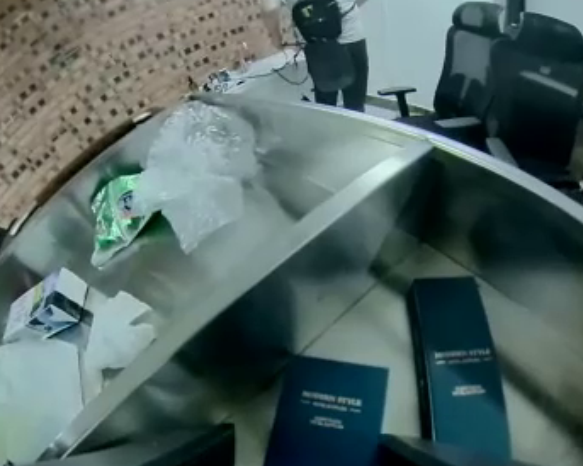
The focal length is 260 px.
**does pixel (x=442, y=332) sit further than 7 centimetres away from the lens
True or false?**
True.

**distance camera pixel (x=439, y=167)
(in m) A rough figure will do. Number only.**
0.12

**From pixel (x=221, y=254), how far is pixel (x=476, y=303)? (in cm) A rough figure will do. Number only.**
19

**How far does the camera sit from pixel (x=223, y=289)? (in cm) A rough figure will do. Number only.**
8

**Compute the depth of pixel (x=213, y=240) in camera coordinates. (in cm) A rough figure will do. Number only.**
23

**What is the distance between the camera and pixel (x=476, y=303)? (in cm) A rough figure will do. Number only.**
11

